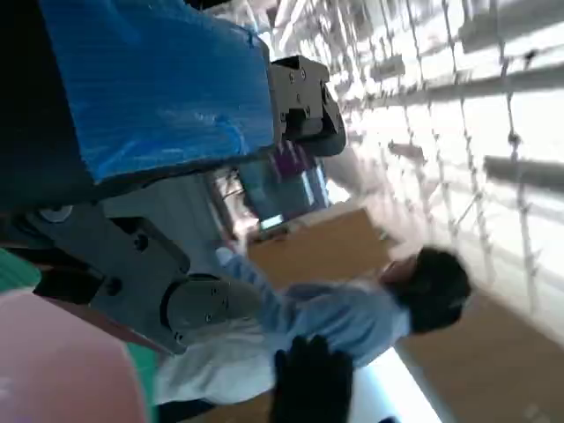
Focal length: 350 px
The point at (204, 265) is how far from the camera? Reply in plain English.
Judging by eye, the point at (204, 265) is 115 cm from the camera.
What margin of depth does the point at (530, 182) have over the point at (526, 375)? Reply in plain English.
Relative to the point at (526, 375), the point at (530, 182) is further back by 51 cm.
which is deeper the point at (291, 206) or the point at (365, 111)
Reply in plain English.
Comparing how far the point at (291, 206) and the point at (365, 111) are from the camera, the farther is the point at (365, 111).
